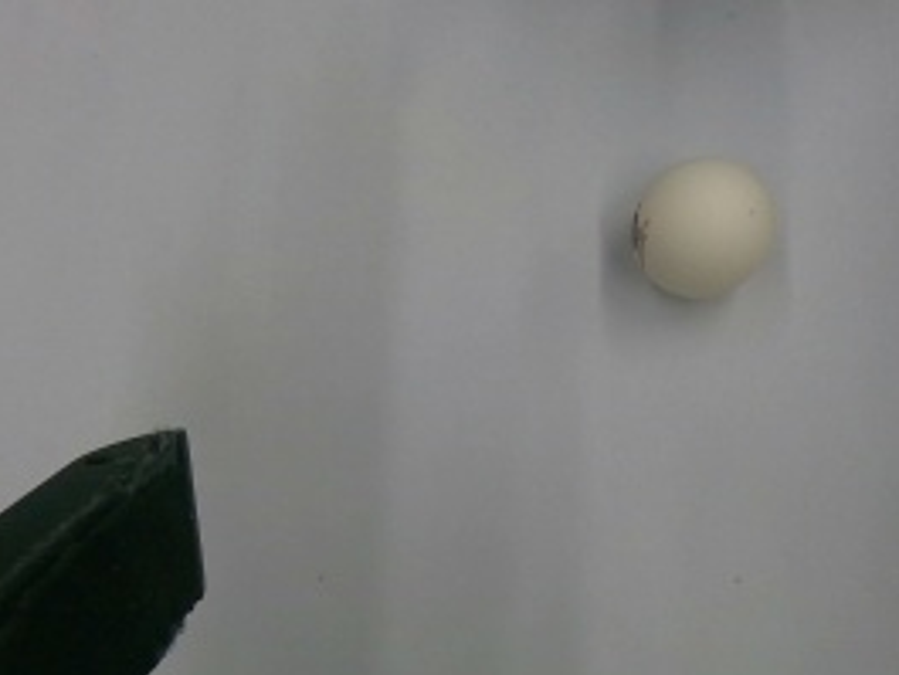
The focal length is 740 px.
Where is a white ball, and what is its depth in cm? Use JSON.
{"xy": [703, 228], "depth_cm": 20.3}
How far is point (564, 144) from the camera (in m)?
0.254
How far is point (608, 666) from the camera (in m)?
0.219
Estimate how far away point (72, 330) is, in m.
0.271
